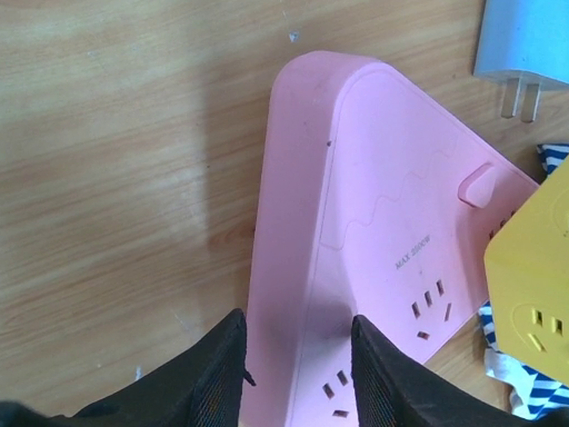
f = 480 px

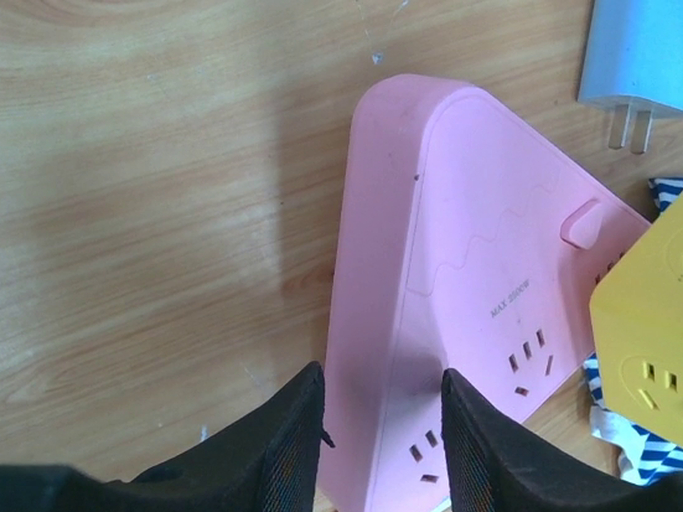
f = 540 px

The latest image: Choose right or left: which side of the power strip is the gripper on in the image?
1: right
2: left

2

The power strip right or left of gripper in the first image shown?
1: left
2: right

2

